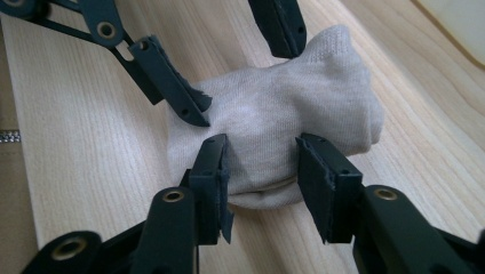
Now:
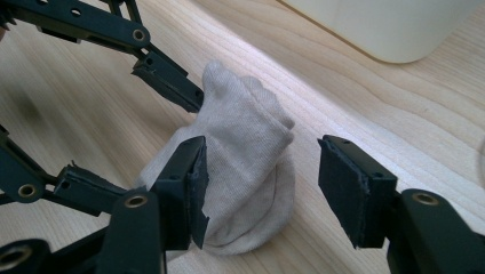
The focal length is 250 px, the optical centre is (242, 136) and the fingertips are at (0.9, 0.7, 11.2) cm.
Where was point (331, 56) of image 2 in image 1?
[425, 43]
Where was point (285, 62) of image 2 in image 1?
[374, 32]
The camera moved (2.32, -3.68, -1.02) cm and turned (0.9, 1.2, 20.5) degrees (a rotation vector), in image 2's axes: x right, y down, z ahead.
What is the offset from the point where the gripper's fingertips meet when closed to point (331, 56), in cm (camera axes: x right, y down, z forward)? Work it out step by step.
Same point in image 1: (425, 43)
Lens distortion: small
With the camera's turn undone = (425, 43) rotated by (-0.9, -1.2, -20.5) degrees = (374, -7)
Disparity in y = -7 − 56 = -63 px
Pixels from centre = -7 − 136 = -143 px
Depth = (focal length × move down − pixels from centre × move ahead) ÷ disparity = (250 × (-3.68) − (-143) × (-1.02)) ÷ (-63) = (-920 − 145.86) ÷ (-63) = -1065.86 ÷ (-63) = 16.9 cm
Right of the camera = (x − centre x) × depth ÷ focal length = (331 − 242) × 16.9 ÷ 250 = 6.0 cm
Down from the camera = (y − centre y) × depth ÷ focal length = (56 − 136) × 16.9 ÷ 250 = -5.4 cm
From the fingertips = (right, down, depth) − fingertips = (6.0, -5.4, 16.9) − (0.9, 0.7, 11.2) = (5.1, -6.1, 5.7) cm
Between the fingers? no
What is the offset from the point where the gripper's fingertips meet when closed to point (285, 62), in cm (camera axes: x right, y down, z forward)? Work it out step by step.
Same point in image 1: (374, 32)
Lens distortion: small
With the camera's turn undone = (374, 32) rotated by (-0.9, -1.2, -20.5) degrees = (323, -1)
Disparity in y = -1 − 62 = -63 px
Pixels from centre = -1 − 136 = -137 px
Depth = (focal length × move down − pixels from centre × move ahead) ÷ disparity = (250 × (-3.68) − (-137) × (-1.02)) ÷ (-63) = (-920 − 139.74) ÷ (-63) = -1059.74 ÷ (-63) = 16.8 cm
Right of the camera = (x − centre x) × depth ÷ focal length = (285 − 242) × 16.8 ÷ 250 = 2.9 cm
Down from the camera = (y − centre y) × depth ÷ focal length = (62 − 136) × 16.8 ÷ 250 = -5.0 cm
From the fingertips = (right, down, depth) − fingertips = (2.9, -5.0, 16.8) − (0.9, 0.7, 11.2) = (2.0, -5.7, 5.6) cm
Between the fingers? no
